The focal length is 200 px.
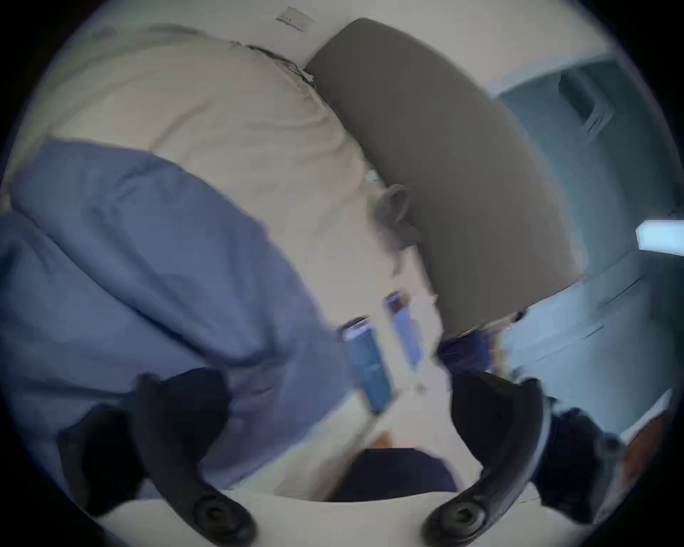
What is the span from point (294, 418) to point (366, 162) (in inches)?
25.36

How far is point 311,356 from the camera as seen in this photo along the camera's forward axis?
7.67 inches

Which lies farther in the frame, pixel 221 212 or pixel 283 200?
pixel 283 200

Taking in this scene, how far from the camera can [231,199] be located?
0.622ft

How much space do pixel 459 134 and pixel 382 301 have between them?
513 millimetres

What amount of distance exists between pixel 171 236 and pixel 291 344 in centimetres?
14.7

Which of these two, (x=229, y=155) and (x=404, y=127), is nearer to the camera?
(x=229, y=155)

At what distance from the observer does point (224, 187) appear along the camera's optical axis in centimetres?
18.6

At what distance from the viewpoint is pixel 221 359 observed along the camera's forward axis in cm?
13.1

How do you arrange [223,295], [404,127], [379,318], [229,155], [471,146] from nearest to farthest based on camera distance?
[223,295] < [229,155] < [379,318] < [471,146] < [404,127]

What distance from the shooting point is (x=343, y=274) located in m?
0.289

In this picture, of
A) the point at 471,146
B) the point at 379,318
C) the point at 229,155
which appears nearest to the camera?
the point at 229,155

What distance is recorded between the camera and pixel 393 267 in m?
0.419

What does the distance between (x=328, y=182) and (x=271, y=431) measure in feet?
1.241

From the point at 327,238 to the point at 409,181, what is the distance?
40.1 centimetres

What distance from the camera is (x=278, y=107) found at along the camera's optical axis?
1.114 ft

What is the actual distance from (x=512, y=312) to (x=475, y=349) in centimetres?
15.6

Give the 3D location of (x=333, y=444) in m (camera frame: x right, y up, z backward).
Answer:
(-0.010, -0.182, -0.166)

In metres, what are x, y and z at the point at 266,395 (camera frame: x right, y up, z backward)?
(-0.064, -0.102, -0.144)

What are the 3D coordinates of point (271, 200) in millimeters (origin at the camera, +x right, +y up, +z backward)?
(-89, 93, -235)

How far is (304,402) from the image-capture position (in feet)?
0.547

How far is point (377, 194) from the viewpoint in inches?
20.18

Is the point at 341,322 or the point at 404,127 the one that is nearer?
the point at 341,322
